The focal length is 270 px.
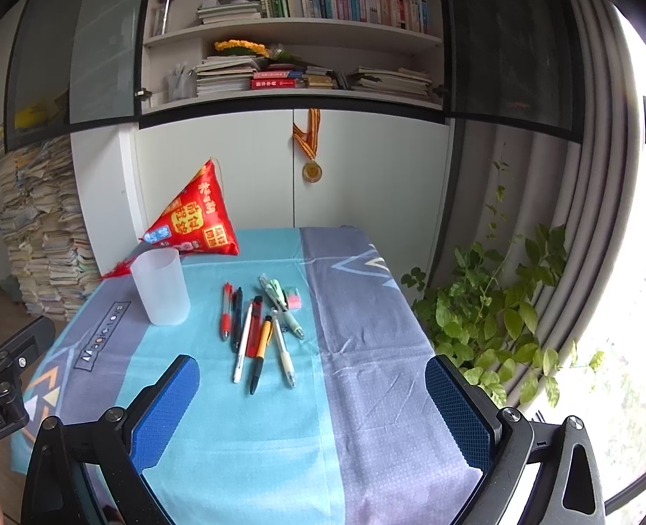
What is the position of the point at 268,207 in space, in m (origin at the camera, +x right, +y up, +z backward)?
(-0.174, 0.178, -0.841)

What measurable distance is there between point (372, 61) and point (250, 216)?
818mm

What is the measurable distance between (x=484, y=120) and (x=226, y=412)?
0.872 metres

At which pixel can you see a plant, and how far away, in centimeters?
(500, 316), 56.0 centimeters

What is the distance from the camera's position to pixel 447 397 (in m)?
0.084

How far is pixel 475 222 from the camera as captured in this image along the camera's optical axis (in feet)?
2.647

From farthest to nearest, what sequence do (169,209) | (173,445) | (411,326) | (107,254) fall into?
(107,254)
(169,209)
(411,326)
(173,445)

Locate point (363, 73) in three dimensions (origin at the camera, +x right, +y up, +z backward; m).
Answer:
(0.146, 0.662, -0.770)

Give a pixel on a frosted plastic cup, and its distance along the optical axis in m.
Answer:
(161, 286), 0.312 m

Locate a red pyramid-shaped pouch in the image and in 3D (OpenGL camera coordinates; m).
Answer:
(195, 219), at (-0.248, 0.086, -0.483)

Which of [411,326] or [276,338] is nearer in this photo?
[276,338]

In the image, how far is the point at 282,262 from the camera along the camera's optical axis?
515mm

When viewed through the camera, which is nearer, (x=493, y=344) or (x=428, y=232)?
(x=493, y=344)

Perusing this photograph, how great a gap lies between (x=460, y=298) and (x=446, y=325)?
83 mm

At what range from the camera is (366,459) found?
197mm

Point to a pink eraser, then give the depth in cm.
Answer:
[294, 298], 40.3 cm

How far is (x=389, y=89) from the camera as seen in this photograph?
803 mm

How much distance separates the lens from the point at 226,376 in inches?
10.88

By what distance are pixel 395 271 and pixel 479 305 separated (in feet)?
1.542

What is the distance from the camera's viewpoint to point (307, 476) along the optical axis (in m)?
0.182

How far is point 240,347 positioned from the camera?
310mm
